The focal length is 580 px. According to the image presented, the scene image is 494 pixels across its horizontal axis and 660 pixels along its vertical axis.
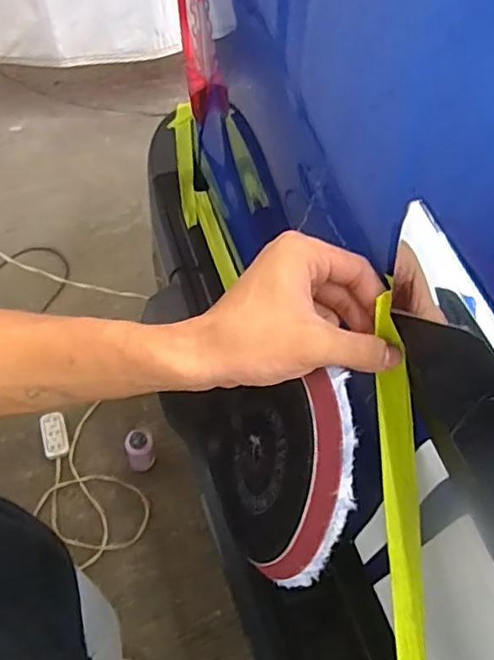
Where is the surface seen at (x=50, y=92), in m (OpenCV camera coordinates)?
(-0.704, -0.849, 2.143)

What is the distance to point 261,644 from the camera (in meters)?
0.786

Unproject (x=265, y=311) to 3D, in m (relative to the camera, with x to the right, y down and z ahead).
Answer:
(0.010, -0.010, 0.318)

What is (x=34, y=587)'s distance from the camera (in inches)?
17.45

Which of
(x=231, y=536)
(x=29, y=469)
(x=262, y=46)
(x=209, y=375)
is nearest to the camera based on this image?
(x=209, y=375)

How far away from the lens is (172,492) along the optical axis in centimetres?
141.8

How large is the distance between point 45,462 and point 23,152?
114.2 centimetres

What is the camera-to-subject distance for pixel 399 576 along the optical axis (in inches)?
13.70

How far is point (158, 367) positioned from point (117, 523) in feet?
3.825

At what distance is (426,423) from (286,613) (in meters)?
0.559

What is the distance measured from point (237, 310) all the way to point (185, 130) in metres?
0.712

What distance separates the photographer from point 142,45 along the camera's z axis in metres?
1.954

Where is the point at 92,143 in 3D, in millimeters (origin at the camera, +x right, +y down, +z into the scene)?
(-547, -658, 2110)

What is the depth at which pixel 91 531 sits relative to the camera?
4.443 feet

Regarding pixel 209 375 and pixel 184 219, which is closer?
pixel 209 375

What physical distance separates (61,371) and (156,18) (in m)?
1.846

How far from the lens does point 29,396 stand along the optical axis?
1.161 ft

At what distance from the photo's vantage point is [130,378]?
0.341m

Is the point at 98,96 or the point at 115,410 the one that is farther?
the point at 98,96

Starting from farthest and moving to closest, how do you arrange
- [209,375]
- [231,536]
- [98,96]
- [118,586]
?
[98,96] → [118,586] → [231,536] → [209,375]

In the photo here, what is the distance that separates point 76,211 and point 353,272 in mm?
1750

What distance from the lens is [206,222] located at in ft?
2.892

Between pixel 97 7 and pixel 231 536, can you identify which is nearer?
pixel 231 536
